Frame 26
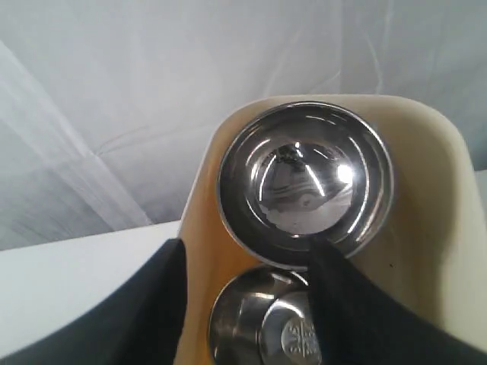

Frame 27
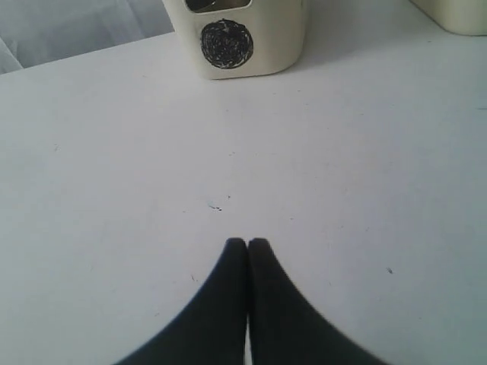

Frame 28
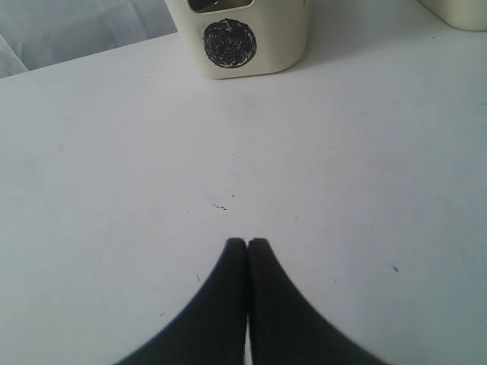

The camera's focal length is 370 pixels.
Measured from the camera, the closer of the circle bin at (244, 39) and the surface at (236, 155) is the surface at (236, 155).
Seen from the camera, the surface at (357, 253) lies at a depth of 0.261 metres.
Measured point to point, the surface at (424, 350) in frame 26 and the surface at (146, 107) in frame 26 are 0.358 metres apart.
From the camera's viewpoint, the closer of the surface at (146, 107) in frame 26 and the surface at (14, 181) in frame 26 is the surface at (146, 107) in frame 26.
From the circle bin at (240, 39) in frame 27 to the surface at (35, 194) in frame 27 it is 0.287 metres.
